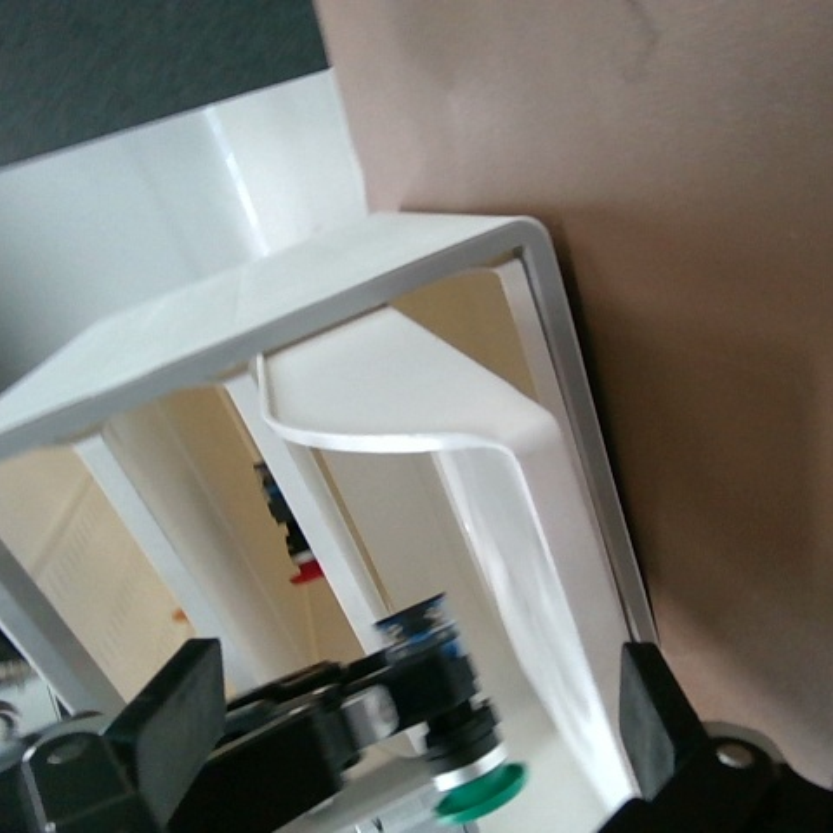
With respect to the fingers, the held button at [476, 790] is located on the right.
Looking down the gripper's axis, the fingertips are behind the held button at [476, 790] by 8.0 cm.
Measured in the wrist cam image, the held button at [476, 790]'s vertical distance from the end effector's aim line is 8.3 cm down.
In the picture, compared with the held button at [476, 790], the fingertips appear higher.
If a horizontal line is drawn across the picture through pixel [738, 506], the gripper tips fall below it.
